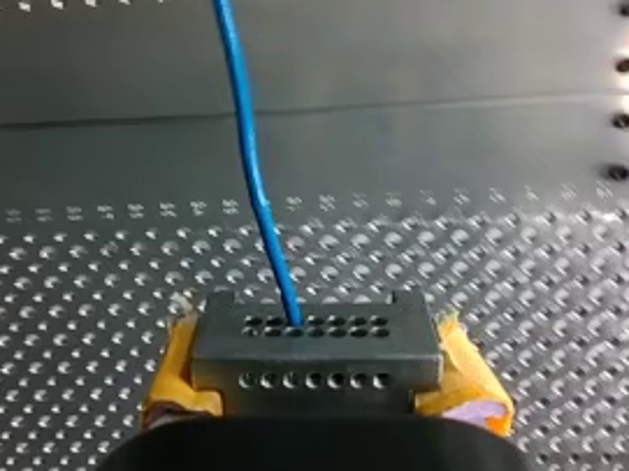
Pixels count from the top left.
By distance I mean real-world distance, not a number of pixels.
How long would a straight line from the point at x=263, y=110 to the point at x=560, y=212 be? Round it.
0.18 m
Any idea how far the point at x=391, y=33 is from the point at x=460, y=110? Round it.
0.06 m
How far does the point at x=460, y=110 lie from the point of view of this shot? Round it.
0.40 m
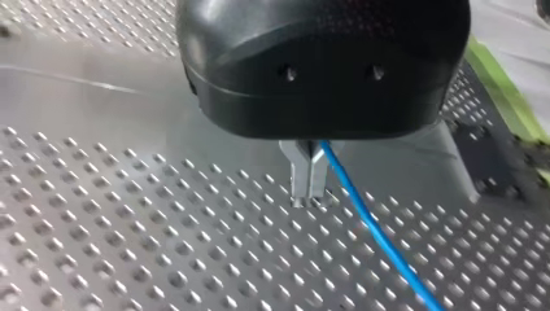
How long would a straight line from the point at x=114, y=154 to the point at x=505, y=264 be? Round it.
0.29 m
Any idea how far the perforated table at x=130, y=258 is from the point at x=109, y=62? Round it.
0.20 m
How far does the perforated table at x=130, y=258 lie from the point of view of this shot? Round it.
0.23 m
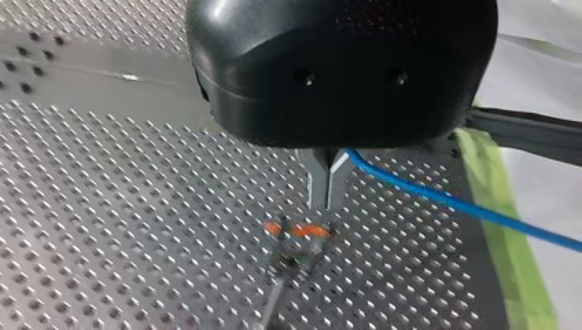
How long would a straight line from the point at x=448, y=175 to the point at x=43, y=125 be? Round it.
0.44 m
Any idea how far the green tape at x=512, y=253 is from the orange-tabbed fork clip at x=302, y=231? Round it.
0.22 m
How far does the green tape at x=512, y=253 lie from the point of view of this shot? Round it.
0.44 m
